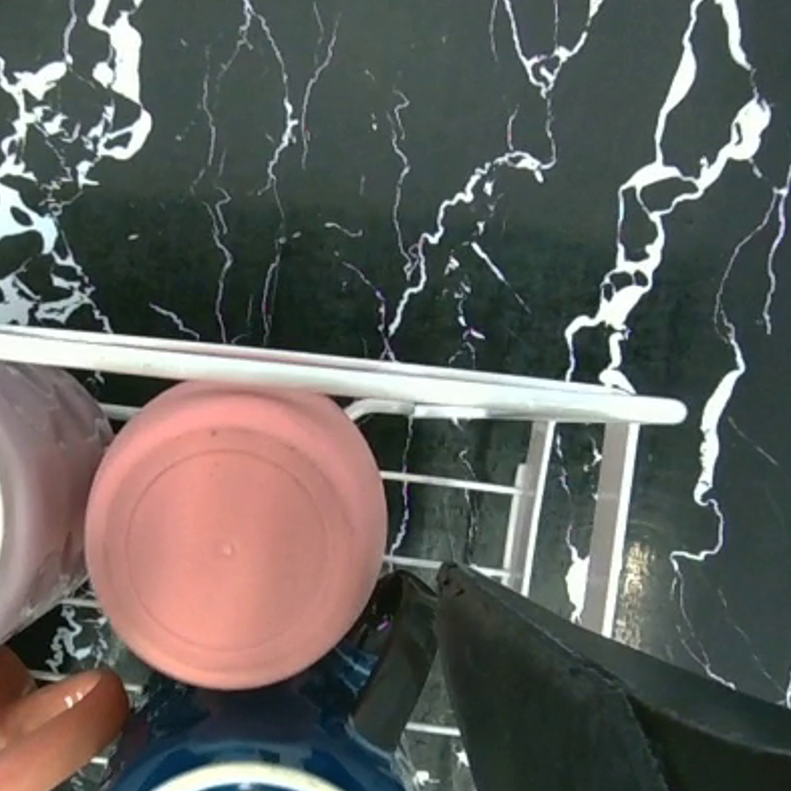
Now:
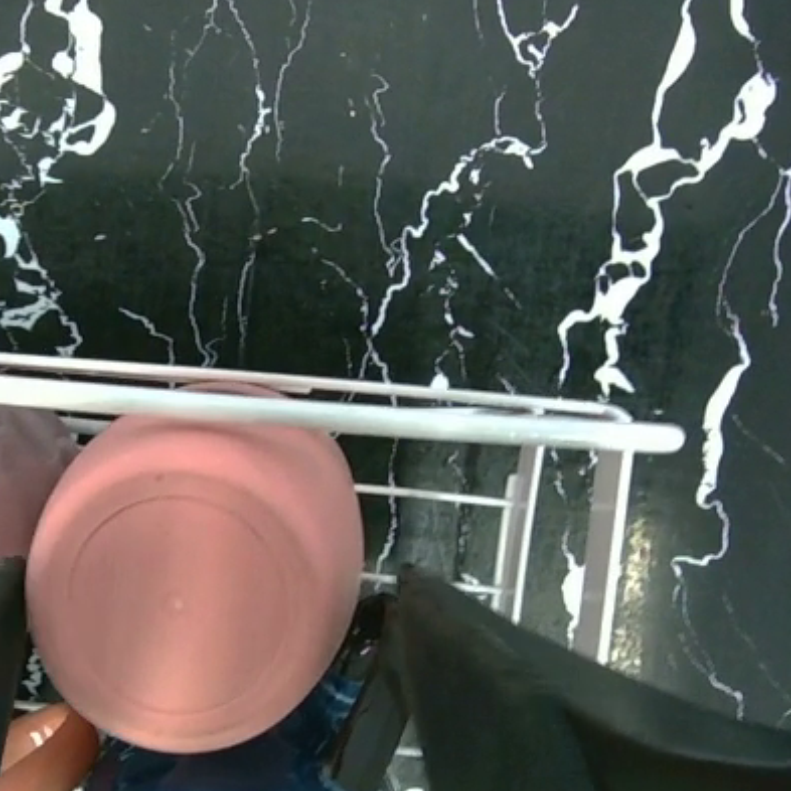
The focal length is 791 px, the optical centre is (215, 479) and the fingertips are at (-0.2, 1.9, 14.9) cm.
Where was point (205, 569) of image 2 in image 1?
[254, 515]
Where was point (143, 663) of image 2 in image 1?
[193, 603]
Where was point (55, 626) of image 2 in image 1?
[113, 568]
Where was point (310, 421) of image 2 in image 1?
[346, 390]
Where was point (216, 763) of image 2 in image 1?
[249, 711]
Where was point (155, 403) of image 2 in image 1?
[208, 368]
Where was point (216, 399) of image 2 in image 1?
[263, 365]
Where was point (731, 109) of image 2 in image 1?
[728, 131]
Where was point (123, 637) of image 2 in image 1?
[174, 579]
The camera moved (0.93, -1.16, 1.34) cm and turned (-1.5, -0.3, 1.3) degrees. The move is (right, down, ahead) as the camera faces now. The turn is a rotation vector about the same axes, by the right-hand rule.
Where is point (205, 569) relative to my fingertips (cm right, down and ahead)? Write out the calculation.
Match in image 1: (254, 515)
Lens distortion: small
Corrected for the turn = (254, 515) rotated by (1.5, 0.3, -1.3) degrees = (259, 493)
Shift in y = 493 - 569 = -76 px
Pixels from centre = 493 - 479 = 14 px
Depth = (focal length * move down - pixels from centre * move ahead) / shift = (791 * (-1.16) - 14 * 1.34) / (-76) = (-917.56 - 18.76) / (-76) = -936.32 / (-76) = 12.3 cm
Right of the camera = (x - centre x) * depth / focal length = (205 - 215) * 12.3 / 791 = -0.2 cm
Down from the camera = (y - centre y) * depth / focal length = (569 - 479) * 12.3 / 791 = 1.4 cm
From the fingertips = (right, down, depth) - fingertips = (-0.2, 1.4, 12.3) - (-0.2, 1.9, 14.9) = (0.0, -0.5, -2.6) cm
If I closed now, would that point be between the fingertips? no
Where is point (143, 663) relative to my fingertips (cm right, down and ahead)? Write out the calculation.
Match in image 1: (193, 603)
Lens distortion: small
Corrected for the turn = (193, 603) rotated by (1.5, 0.3, -1.3) degrees = (200, 582)
Shift in y = 582 - 663 = -81 px
Pixels from centre = 582 - 479 = 103 px
Depth = (focal length * move down - pixels from centre * move ahead) / shift = (791 * (-1.16) - 103 * 1.34) / (-81) = (-917.56 - 138.02) / (-81) = -1055.58 / (-81) = 13.0 cm
Right of the camera = (x - centre x) * depth / focal length = (143 - 215) * 13.0 / 791 = -1.2 cm
Down from the camera = (y - centre y) * depth / focal length = (663 - 479) * 13.0 / 791 = 3.0 cm
From the fingertips = (right, down, depth) - fingertips = (-1.2, 3.0, 13.0) - (-0.2, 1.9, 14.9) = (-1.0, 1.1, -1.9) cm
If I closed now, would that point be between the fingertips? yes
